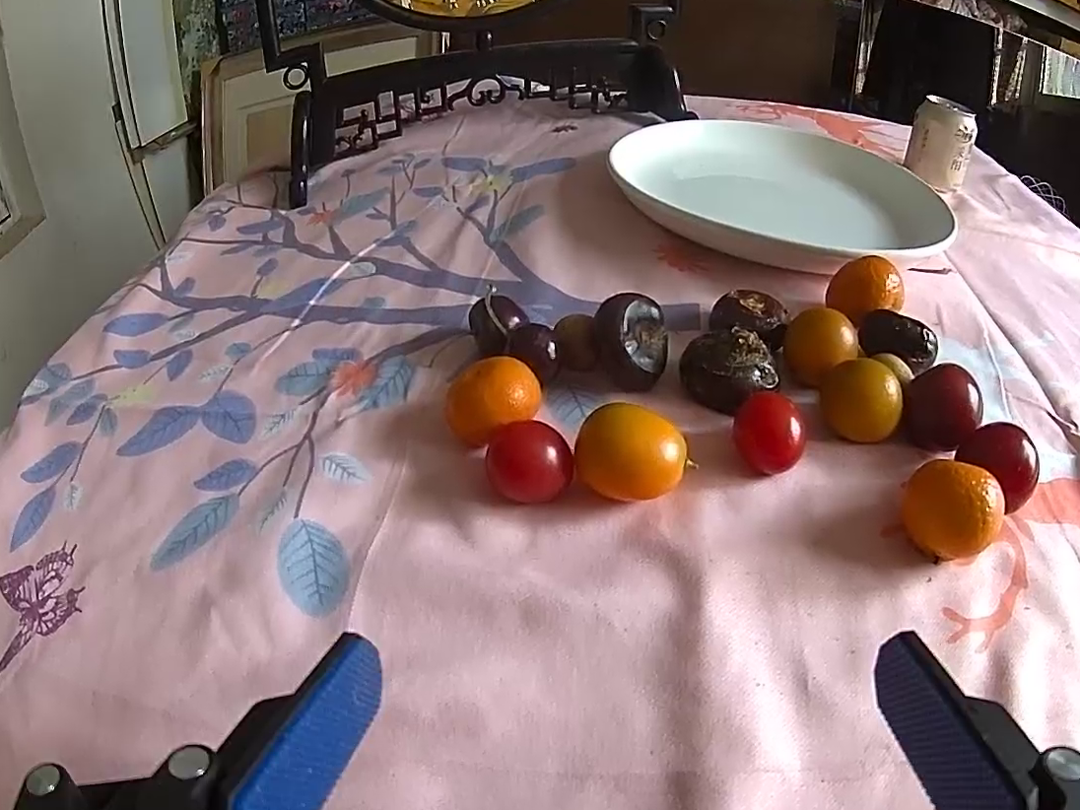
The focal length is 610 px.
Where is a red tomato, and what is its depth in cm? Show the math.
Pixel: (771, 431)
Opposite edges: (742, 405), (797, 460)
Apparent span = √((797 − 742)² + (460 − 405)²) = 78 px
Actual span ≈ 3.0 cm
Distance = focal length × actual span ÷ apparent span = 610 × 3.0 ÷ 78 = 23.5 cm
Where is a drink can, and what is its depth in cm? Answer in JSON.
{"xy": [946, 128], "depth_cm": 45.2}
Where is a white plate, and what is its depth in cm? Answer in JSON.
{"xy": [754, 190], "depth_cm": 42.5}
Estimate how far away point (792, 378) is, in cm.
27.9
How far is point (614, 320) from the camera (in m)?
0.250
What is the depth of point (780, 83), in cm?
105.2
